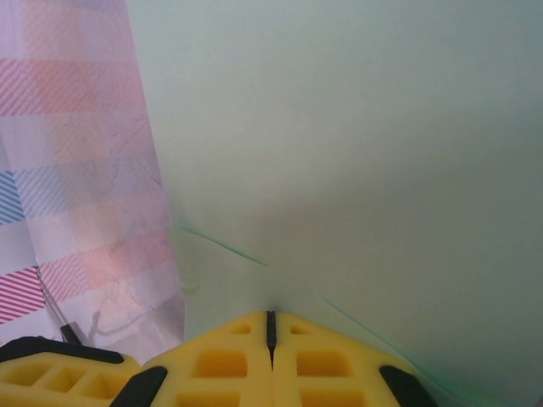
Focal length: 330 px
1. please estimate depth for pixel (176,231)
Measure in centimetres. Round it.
approx. 13 cm
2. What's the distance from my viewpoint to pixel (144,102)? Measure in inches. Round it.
approx. 5 in
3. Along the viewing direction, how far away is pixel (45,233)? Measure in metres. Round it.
approx. 0.40 m
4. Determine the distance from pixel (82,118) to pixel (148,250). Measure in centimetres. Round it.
approx. 9 cm
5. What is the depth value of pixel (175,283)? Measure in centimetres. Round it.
approx. 14 cm
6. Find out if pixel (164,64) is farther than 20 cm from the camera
no
